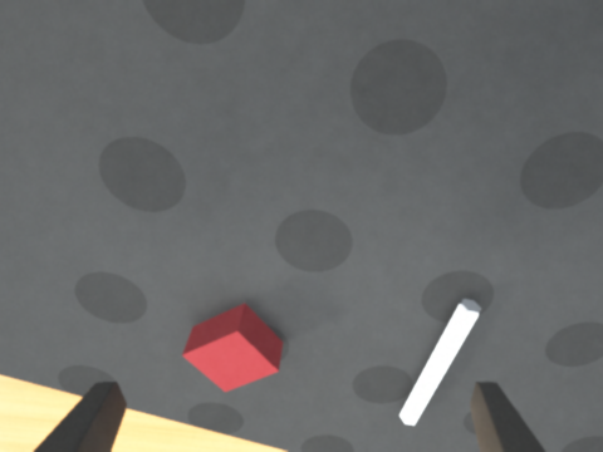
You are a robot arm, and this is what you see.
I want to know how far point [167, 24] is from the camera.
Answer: about 4.8 in
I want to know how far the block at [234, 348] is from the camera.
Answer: about 6.8 in
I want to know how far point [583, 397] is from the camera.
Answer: about 7.7 in
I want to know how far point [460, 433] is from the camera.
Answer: about 8.6 in
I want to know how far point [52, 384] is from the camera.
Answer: about 8.6 in
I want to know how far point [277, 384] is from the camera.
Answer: about 8.1 in
